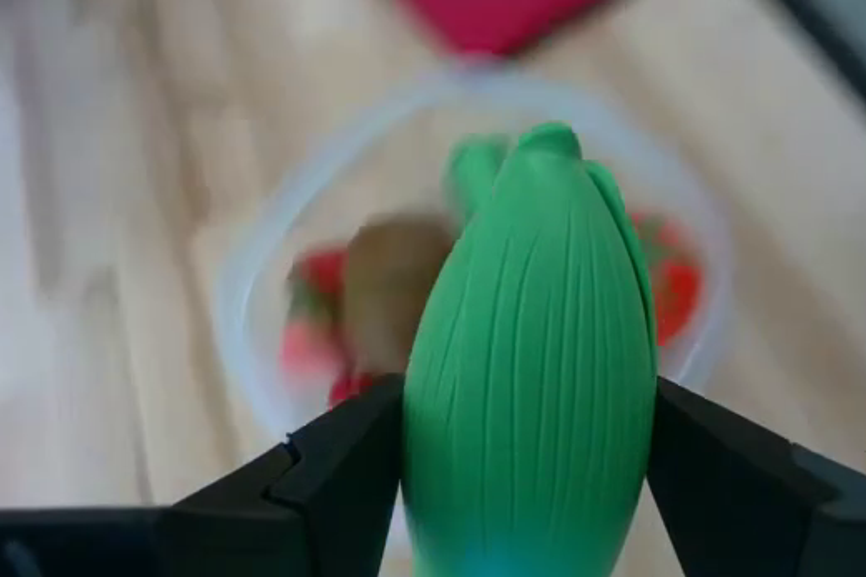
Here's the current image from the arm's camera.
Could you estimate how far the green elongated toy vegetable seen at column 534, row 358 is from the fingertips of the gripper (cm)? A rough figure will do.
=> Around 3 cm, I'd say.
